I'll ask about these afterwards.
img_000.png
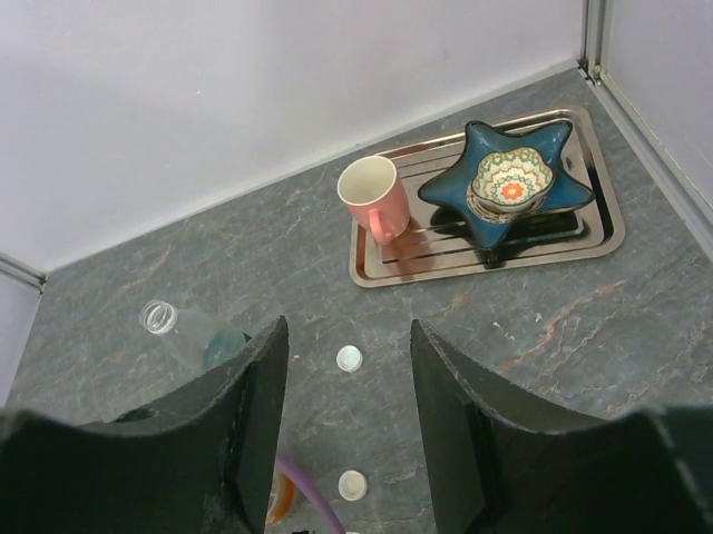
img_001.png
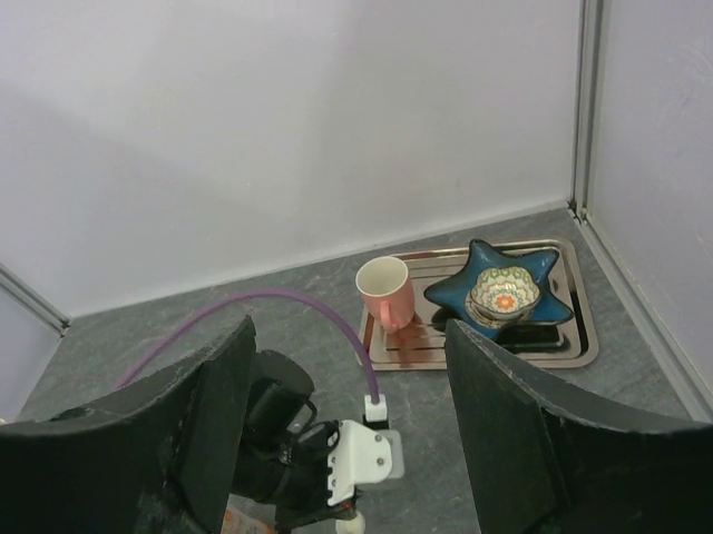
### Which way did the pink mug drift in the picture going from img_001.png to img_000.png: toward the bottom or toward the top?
Toward the top

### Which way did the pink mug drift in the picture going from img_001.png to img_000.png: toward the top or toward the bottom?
Toward the top

